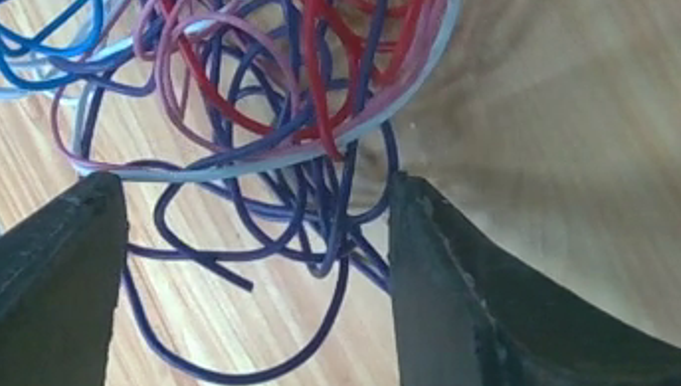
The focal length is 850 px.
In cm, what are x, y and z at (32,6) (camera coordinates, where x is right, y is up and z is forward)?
(-8.3, 5.0, 21.9)

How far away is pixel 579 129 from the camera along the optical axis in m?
0.138

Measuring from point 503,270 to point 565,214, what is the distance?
4.9 cm

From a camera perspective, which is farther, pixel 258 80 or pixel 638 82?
pixel 258 80

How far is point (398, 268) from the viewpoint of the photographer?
122 millimetres

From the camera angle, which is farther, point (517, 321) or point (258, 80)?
point (258, 80)

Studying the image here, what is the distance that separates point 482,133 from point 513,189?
1.1cm

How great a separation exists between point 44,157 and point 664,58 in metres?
0.180

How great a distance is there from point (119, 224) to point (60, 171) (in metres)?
0.112

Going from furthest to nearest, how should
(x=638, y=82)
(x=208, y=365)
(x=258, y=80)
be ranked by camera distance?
(x=208, y=365), (x=258, y=80), (x=638, y=82)

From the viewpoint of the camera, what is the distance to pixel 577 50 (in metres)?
0.132

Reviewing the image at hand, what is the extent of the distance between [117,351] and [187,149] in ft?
0.287

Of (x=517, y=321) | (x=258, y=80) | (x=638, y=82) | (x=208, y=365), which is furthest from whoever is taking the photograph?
(x=208, y=365)

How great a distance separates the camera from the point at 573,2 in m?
0.130

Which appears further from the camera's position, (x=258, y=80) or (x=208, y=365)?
(x=208, y=365)

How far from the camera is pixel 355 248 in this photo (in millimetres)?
174

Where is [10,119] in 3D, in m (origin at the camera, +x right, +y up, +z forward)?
(-0.100, 0.022, 0.249)

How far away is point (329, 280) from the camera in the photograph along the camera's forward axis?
0.188m

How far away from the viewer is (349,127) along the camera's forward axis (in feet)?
0.465

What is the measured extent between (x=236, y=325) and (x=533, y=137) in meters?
0.102

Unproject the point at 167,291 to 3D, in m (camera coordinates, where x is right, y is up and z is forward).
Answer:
(-0.047, -0.026, 0.230)

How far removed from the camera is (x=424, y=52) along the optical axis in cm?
13.5

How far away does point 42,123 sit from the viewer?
0.238 metres
